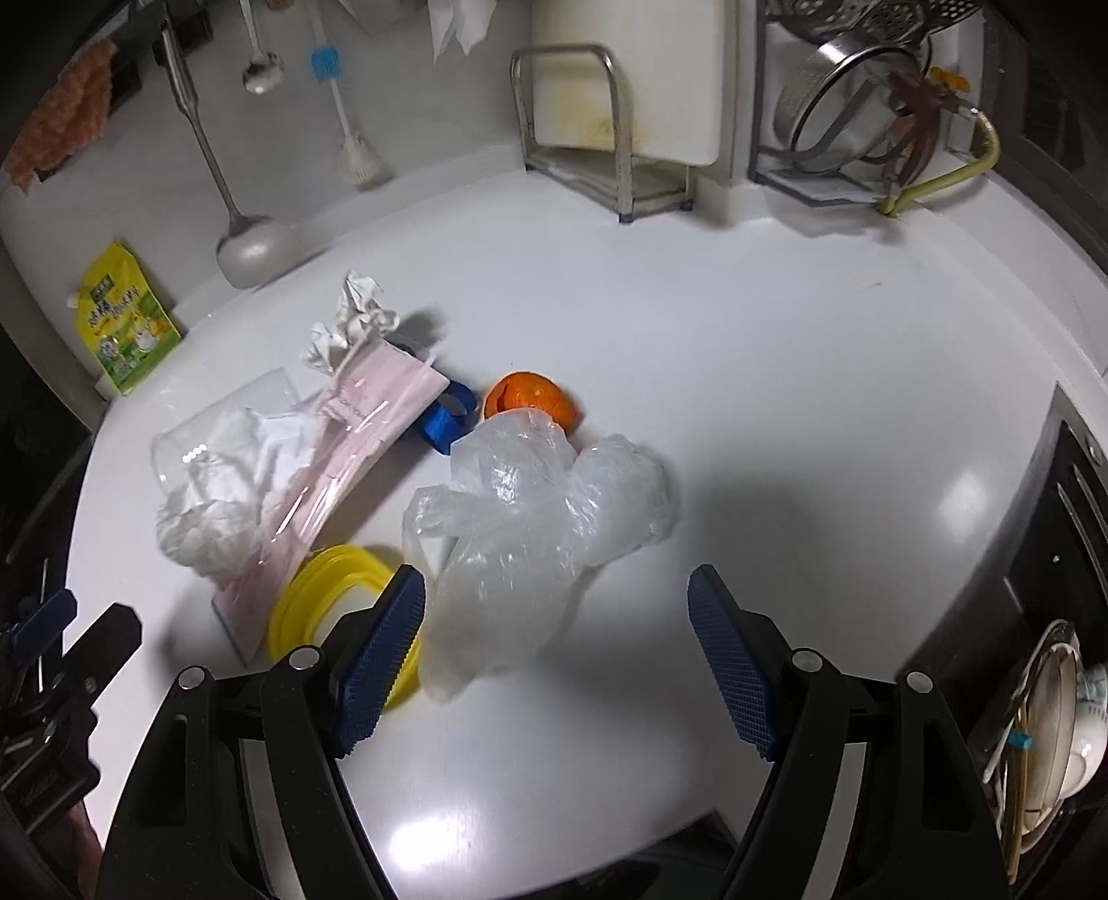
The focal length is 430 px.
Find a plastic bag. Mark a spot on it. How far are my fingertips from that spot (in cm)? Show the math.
Where the fingertips would meet: pixel (560, 590), depth: about 12.9 cm
Plastic bag: pixel (532, 514), depth: about 14.4 cm
Ahead = object depth - fingertip depth = 14.4 - 12.9 = 1.5 cm
Right of the fingertips: about -0.9 cm
Down from the fingertips: about -2.3 cm
Straight-line distance = sqrt(ahead^2 + right^2 + down^2) = sqrt(1.5^2 + (-0.9)^2 + (-2.3)^2) = 2.9 cm
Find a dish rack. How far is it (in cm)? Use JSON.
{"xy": [632, 185], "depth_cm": 29.2}
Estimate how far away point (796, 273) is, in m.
0.270
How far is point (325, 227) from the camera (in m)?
0.378
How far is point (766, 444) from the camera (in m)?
0.193
